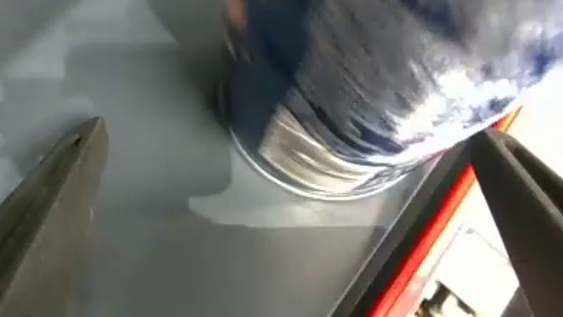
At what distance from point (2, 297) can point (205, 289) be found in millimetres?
65

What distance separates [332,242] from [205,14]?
0.276 feet

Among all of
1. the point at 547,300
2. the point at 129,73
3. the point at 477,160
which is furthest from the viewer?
the point at 129,73

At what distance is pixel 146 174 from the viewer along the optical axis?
5.44 inches

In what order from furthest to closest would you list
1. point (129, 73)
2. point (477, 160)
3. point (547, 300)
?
point (129, 73) → point (477, 160) → point (547, 300)

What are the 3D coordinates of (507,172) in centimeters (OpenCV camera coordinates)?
(5.3, 0.3, 11.3)

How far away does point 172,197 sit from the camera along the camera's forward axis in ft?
0.450

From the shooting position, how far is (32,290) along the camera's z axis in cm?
8.2

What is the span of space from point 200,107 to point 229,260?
48mm

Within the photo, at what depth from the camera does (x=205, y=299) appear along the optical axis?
0.130 meters

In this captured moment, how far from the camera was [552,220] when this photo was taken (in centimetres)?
9.8

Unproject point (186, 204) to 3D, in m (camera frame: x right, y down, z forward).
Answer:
(-0.028, 0.014, 0.137)

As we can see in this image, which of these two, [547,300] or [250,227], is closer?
[547,300]

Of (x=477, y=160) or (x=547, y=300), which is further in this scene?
(x=477, y=160)

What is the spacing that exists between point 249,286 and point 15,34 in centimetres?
10.8

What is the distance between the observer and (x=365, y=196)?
143 millimetres

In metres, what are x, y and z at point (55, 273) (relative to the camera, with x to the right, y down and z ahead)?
(-0.045, 0.023, 0.092)

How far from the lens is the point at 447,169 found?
15.2 cm

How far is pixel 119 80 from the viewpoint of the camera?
14.6 centimetres

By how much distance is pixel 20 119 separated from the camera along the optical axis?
0.139 meters

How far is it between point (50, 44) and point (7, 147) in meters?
0.036

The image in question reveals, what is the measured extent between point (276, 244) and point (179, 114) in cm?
5.0

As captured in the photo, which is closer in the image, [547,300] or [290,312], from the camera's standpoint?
[547,300]
